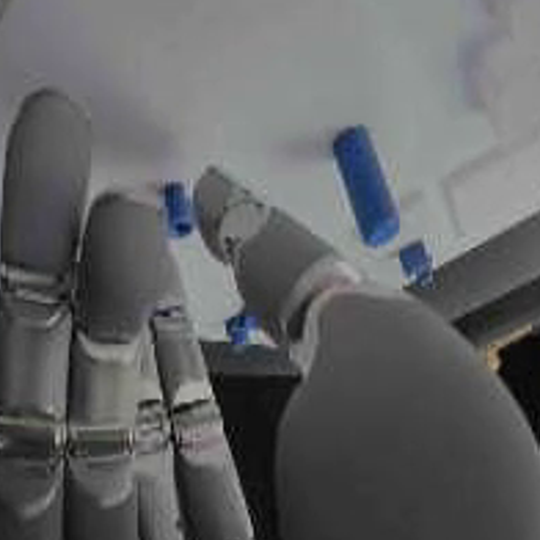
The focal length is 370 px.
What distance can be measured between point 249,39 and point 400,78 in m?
0.068

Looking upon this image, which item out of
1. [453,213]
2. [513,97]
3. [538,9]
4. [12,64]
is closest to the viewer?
[12,64]

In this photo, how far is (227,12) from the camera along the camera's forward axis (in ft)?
0.353

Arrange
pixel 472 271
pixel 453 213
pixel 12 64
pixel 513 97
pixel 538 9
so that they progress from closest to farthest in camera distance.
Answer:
pixel 12 64 < pixel 538 9 < pixel 513 97 < pixel 453 213 < pixel 472 271

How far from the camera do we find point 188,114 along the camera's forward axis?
135 mm

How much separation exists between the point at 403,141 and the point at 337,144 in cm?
5.3

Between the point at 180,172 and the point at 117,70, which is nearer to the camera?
the point at 117,70

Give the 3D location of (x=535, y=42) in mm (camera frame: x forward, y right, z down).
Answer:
(136, 119, -87)

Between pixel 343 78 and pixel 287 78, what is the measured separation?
2.3 cm

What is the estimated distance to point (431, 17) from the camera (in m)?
0.125

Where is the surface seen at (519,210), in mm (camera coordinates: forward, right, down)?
(298, 227, -50)

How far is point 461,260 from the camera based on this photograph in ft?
1.261

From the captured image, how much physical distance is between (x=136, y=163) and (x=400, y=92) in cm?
11.5

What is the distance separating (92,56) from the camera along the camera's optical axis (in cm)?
10.2

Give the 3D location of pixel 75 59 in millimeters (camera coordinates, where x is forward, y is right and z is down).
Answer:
(100, -58, -54)

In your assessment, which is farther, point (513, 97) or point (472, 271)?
point (472, 271)

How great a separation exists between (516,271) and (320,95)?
53.0cm

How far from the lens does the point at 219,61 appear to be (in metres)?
0.122

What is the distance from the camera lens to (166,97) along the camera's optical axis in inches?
4.95

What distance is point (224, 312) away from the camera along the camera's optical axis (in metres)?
0.294

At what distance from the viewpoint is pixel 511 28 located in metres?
0.130

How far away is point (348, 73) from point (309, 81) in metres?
0.016

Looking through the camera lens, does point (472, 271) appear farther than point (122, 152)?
Yes
